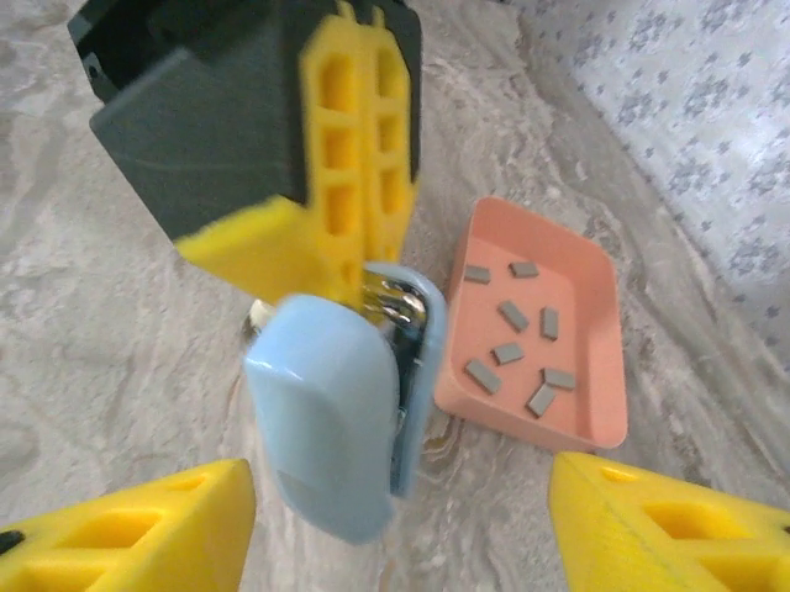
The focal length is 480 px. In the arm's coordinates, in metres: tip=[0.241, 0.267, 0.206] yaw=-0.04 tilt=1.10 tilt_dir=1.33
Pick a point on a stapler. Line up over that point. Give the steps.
Stapler: at (328, 419)
Spot straight below the gripper: (385, 490)
Error right in the image ≈ -0.018 m
Error up in the image ≈ 0.005 m
Image right, in the arm's axes = (cos(yaw), sin(yaw)) = (cos(-0.04), sin(-0.04)) = (0.999, -0.040)
Image up, in the arm's axes = (-sin(yaw), cos(yaw)) = (0.040, 0.999)
Move = error right × image right + error up × image up = -0.018 × (0.999, -0.040) + 0.005 × (0.040, 0.999) = (-0.018, 0.006) m
Target = tip + move = (0.241, 0.267) + (-0.018, 0.006) = (0.223, 0.273) m
Distance to move = √((-0.018)² + 0.006²) = 0.019 m
Lined up already (within 0.02 m)? 0.019 < 0.02, so yes
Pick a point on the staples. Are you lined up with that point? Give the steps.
Staples: at (512, 316)
Spot straight below the gripper: (385, 490)
Error right in the image ≈ 0.165 m
Error up in the image ≈ 0.184 m
Image right, in the arm's axes = (cos(yaw), sin(yaw)) = (cos(-0.04), sin(-0.04)) = (0.999, -0.040)
Image up, in the arm's axes = (-sin(yaw), cos(yaw)) = (0.040, 0.999)
Move = error right × image right + error up × image up = 0.165 × (0.999, -0.040) + 0.184 × (0.040, 0.999) = (0.172, 0.177) m
Target = tip + move = (0.241, 0.267) + (0.172, 0.177) = (0.413, 0.444) m
Distance to move = √(0.172² + 0.177²) = 0.247 m
Lined up (within 0.02 m)? 0.247 ≥ 0.02, so no
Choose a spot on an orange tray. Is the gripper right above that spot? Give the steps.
Orange tray: at (580, 278)
Spot straight below the gripper: (385, 490)
Error right in the image ≈ 0.236 m
Error up in the image ≈ 0.233 m
Image right, in the arm's axes = (cos(yaw), sin(yaw)) = (cos(-0.04), sin(-0.04)) = (0.999, -0.040)
Image up, in the arm's axes = (-sin(yaw), cos(yaw)) = (0.040, 0.999)
Move = error right × image right + error up × image up = 0.236 × (0.999, -0.040) + 0.233 × (0.040, 0.999) = (0.245, 0.223) m
Target = tip + move = (0.241, 0.267) + (0.245, 0.223) = (0.486, 0.490) m
Distance to move = √(0.245² + 0.223²) = 0.331 m
Lined up (within 0.02 m)? 0.331 ≥ 0.02, so no
